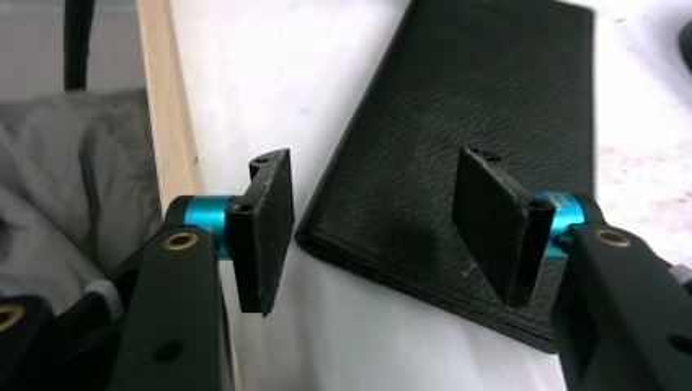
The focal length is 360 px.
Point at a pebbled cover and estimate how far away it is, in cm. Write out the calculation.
Pixel: (480, 106)
Opposite edges: (365, 97), (593, 191)
Size in the image = sqrt((593 - 365)**2 + (191 - 97)**2) = 247 px
Real size ~ 9.7 cm
Distance from the camera = focal length * real size / size in the image = 360 * 9.7 / 247 = 14.1 cm
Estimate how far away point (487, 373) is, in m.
0.109
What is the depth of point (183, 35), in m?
0.164
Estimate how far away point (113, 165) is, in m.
0.225
